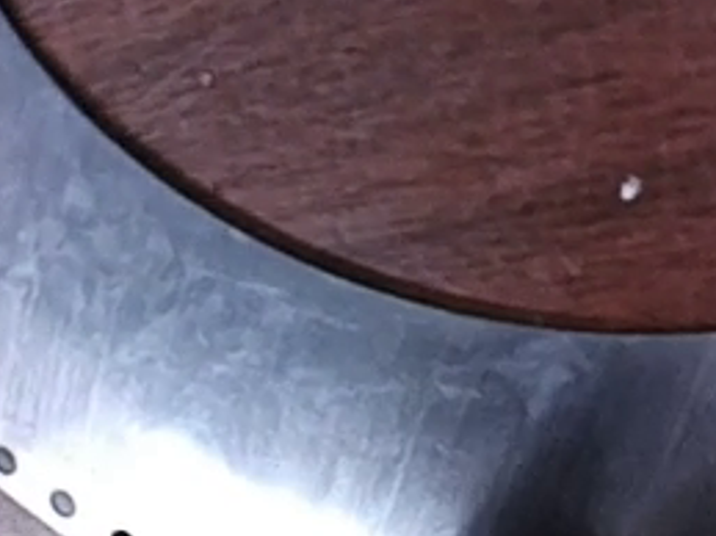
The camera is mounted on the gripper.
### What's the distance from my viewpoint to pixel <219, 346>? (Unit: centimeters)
Approximately 10.7cm.

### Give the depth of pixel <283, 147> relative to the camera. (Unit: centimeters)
Approximately 10.1cm.

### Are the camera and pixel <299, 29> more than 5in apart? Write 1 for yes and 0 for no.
0

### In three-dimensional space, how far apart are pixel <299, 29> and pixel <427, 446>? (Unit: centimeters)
Approximately 4.7cm.

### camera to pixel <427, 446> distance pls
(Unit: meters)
Approximately 0.102m.

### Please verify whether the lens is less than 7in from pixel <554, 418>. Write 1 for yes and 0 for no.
1

